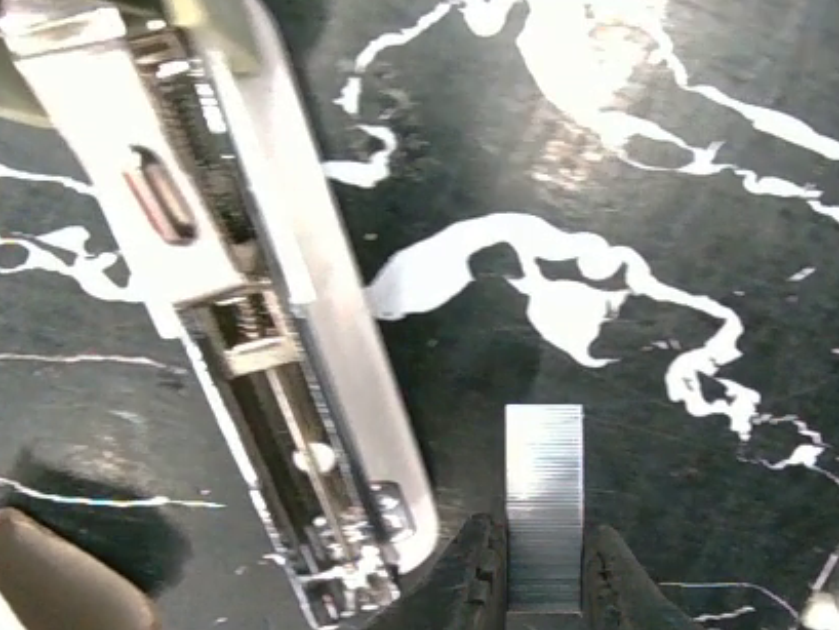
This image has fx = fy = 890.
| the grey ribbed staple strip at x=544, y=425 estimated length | 33 millimeters |
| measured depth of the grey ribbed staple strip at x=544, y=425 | 142 millimeters |
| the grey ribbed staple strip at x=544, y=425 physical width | 12 millimeters |
